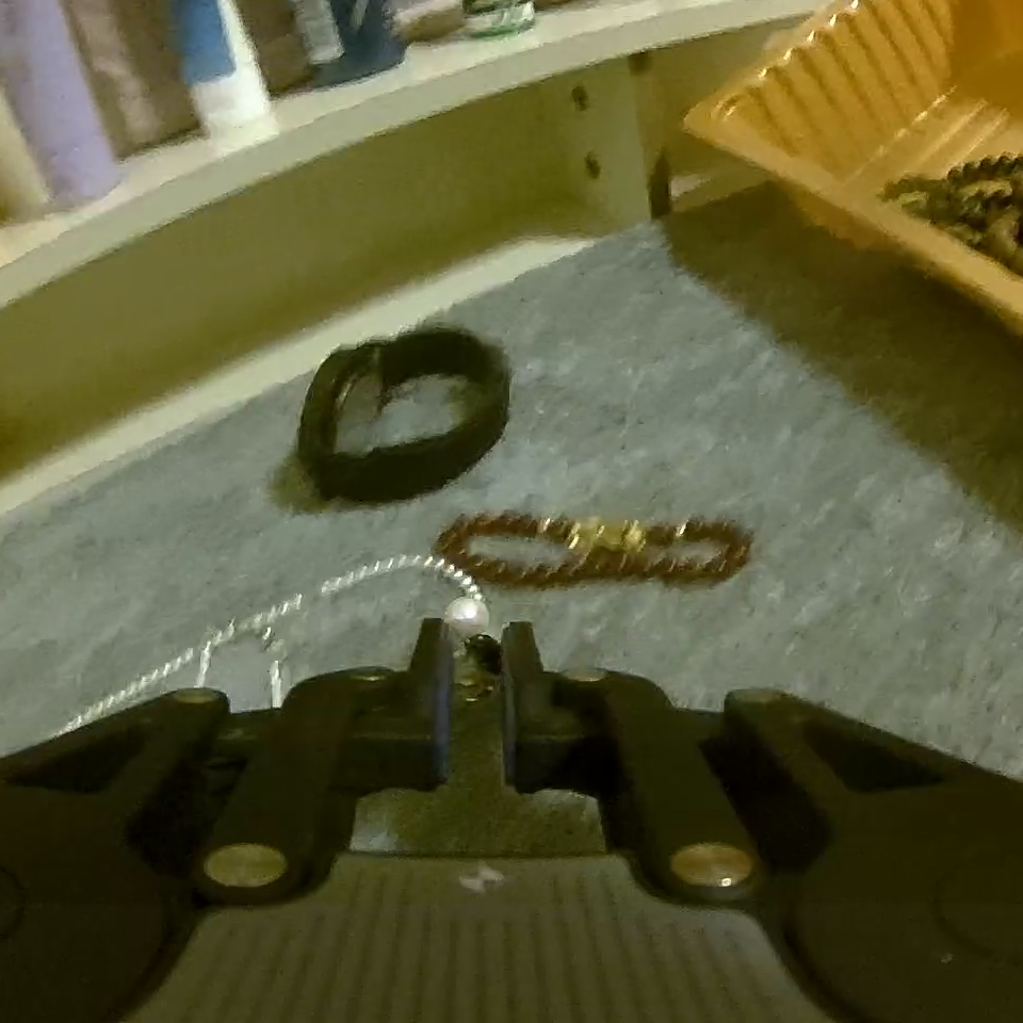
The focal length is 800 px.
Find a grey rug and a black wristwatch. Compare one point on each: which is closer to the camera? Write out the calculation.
Grey rug: at (983, 570), depth: about 16.5 cm
Black wristwatch: at (408, 469), depth: about 22.9 cm
Comparison: 16.5 < 22.9
Closer: grey rug
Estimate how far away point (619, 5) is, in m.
0.31
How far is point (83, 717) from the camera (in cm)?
19.2
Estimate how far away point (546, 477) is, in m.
0.23
